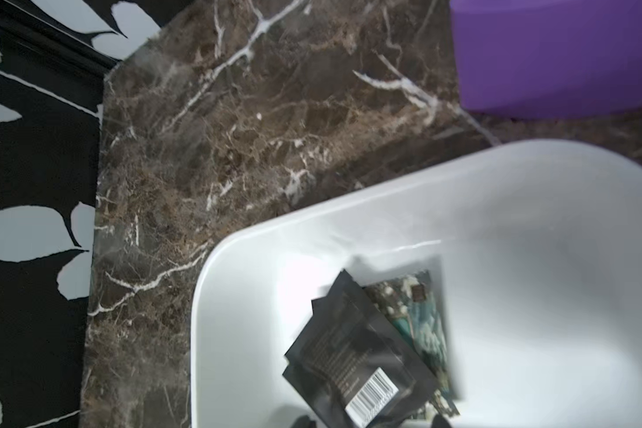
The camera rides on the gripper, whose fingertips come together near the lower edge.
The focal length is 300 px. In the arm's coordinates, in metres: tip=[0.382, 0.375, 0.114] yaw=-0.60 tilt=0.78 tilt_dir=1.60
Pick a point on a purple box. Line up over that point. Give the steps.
Purple box: at (565, 54)
Where the gripper would land: (441, 374)
Gap right in the image ≈ 0.066 m
Gap up in the image ≈ 0.132 m
Image right, in the arm's axes = (cos(yaw), sin(yaw)) = (cos(-0.60), sin(-0.60)) = (0.825, -0.565)
Image up, in the arm's axes = (-sin(yaw), cos(yaw)) = (0.565, 0.825)
Move = gap right · image right + gap up · image up = 0.066 · (0.825, -0.565) + 0.132 · (0.565, 0.825) = (0.129, 0.072) m
New position = tip + move = (0.382, 0.375) + (0.129, 0.072) = (0.511, 0.447) m
Length of the move = √(0.129² + 0.072²) = 0.148 m
Lined up to begin with (within 0.02 m)? 0.148 ≥ 0.02, so no
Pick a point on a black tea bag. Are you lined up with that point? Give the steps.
Black tea bag: at (359, 365)
Where the gripper would land: (441, 374)
Gap right in the image ≈ -0.048 m
Gap up in the image ≈ 0.000 m
Image right, in the arm's axes = (cos(yaw), sin(yaw)) = (cos(-0.60), sin(-0.60)) = (0.825, -0.565)
Image up, in the arm's axes = (-sin(yaw), cos(yaw)) = (0.565, 0.825)
Move = gap right · image right + gap up · image up = -0.048 · (0.825, -0.565) + 0.000 · (0.565, 0.825) = (-0.040, 0.027) m
New position = tip + move = (0.382, 0.375) + (-0.040, 0.027) = (0.342, 0.402) m
Length of the move = √((-0.040)² + 0.027²) = 0.048 m
Lined up (within 0.02 m)? 0.048 ≥ 0.02, so no
